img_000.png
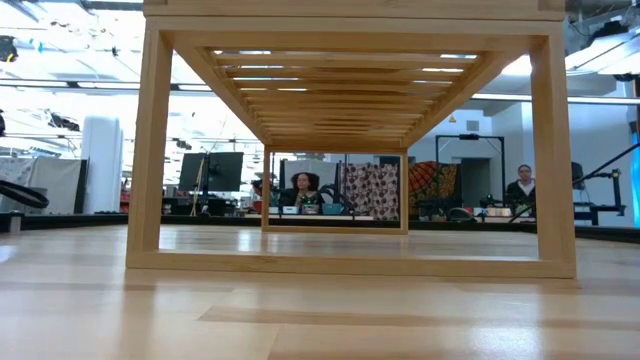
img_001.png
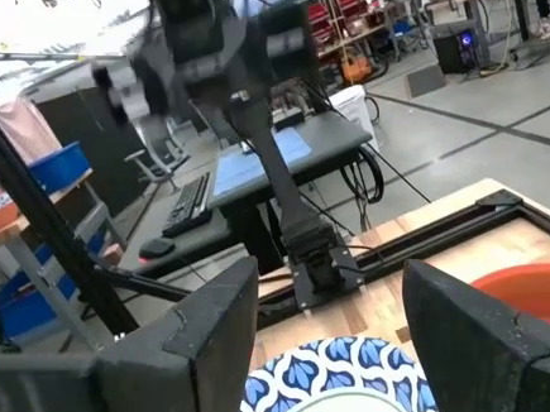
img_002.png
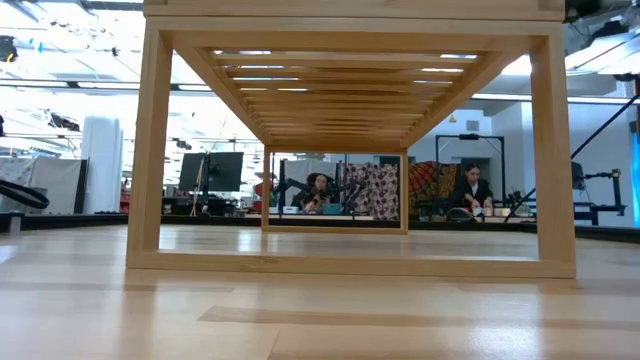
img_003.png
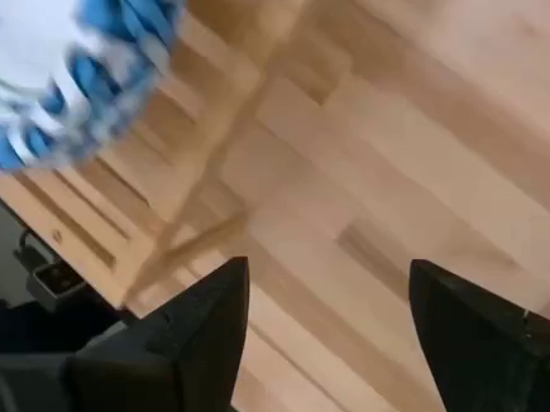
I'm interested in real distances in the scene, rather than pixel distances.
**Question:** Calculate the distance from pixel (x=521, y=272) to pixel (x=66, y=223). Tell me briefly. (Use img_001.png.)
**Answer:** approx 23.6 inches

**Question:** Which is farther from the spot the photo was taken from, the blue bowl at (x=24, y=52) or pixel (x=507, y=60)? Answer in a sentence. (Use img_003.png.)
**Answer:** The farther one is pixel (x=507, y=60).

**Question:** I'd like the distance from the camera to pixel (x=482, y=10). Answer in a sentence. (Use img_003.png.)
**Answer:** That's 11.2 inches.

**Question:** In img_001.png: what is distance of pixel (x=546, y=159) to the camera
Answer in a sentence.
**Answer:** I'd say 92.6 inches.

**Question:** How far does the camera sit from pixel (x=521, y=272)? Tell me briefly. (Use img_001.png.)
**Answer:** About 11.0 inches.

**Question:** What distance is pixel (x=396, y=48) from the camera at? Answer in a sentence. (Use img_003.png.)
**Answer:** Its depth is about 12.4 inches.

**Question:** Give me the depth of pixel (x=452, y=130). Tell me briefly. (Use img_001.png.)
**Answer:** 130.9 inches, roughly.

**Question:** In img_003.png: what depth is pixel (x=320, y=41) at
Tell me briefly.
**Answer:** Around 13.4 inches.

